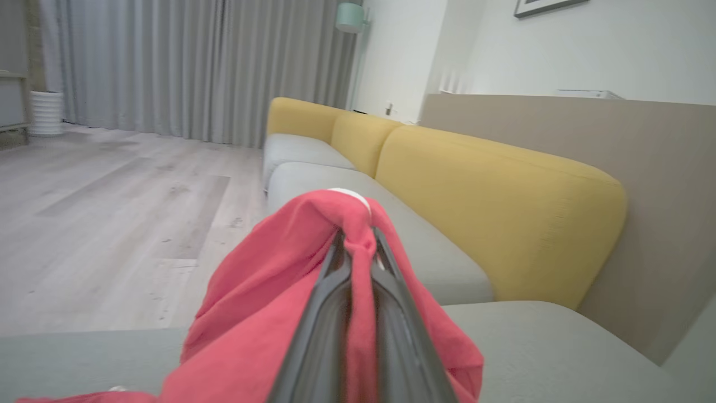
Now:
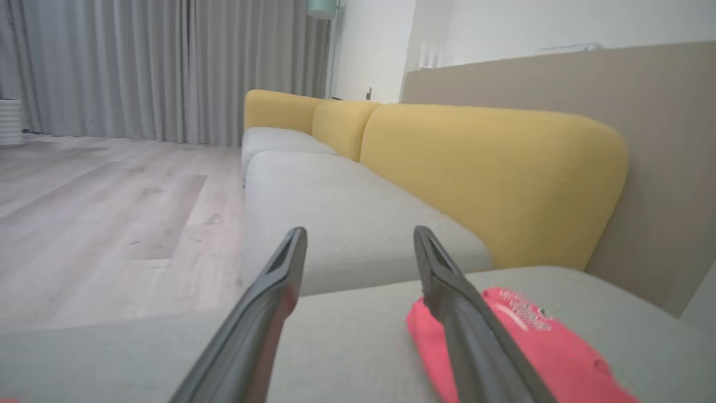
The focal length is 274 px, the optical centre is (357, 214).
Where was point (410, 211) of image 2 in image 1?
[420, 235]
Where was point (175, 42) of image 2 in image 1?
[208, 46]
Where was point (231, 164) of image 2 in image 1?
[252, 167]
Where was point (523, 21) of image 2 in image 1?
[543, 56]
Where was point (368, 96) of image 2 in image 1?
[388, 112]
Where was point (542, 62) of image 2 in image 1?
[556, 103]
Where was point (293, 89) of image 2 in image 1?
[316, 96]
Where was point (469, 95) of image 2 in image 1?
[484, 124]
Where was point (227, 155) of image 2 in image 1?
[249, 157]
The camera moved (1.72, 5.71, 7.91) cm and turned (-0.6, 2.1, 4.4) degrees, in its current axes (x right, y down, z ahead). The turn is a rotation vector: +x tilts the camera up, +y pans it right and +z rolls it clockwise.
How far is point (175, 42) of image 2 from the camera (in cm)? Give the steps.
Match in image 1: (208, 46)
Lens distortion: small
Corrected for the turn = (208, 46) rotated by (0.6, -2.1, -4.4) degrees = (181, 51)
Parallax in y = 51 - 42 = 9 px, too small to triangulate
Depth by eye ~ 267.2 cm
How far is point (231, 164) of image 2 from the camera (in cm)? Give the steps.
Match in image 1: (252, 167)
Lens distortion: small
Corrected for the turn = (252, 167) rotated by (0.6, -2.1, -4.4) degrees = (237, 172)
Parallax in y = 172 - 164 = 8 px, too small to triangulate
Depth by eye ~ 235.3 cm
